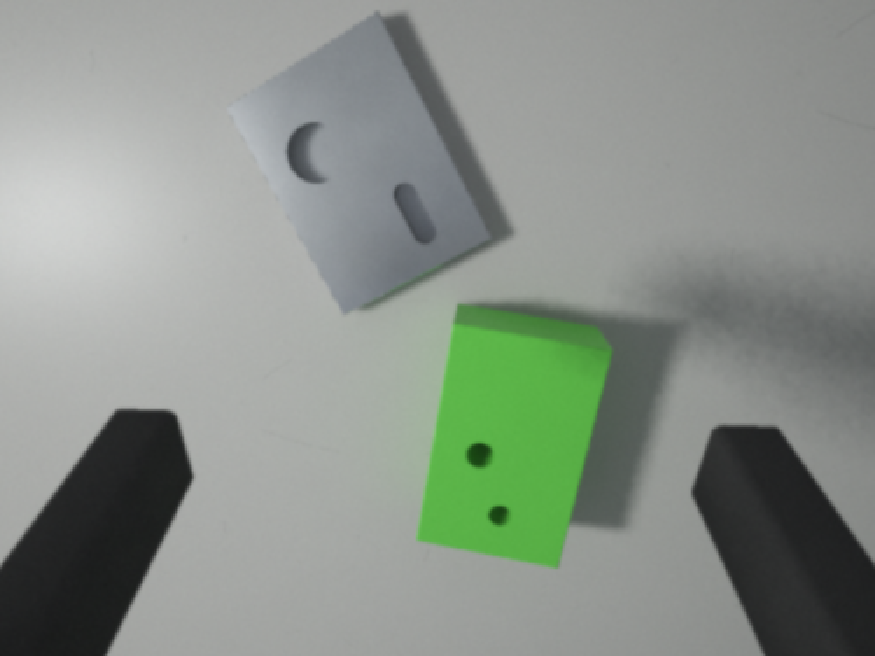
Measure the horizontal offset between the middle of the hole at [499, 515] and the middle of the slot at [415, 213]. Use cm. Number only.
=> 12.3
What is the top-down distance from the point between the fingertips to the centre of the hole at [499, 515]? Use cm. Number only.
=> 8.0
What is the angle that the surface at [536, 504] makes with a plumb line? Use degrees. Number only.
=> 90
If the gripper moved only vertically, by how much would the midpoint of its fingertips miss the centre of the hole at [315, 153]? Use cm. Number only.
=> 8.6
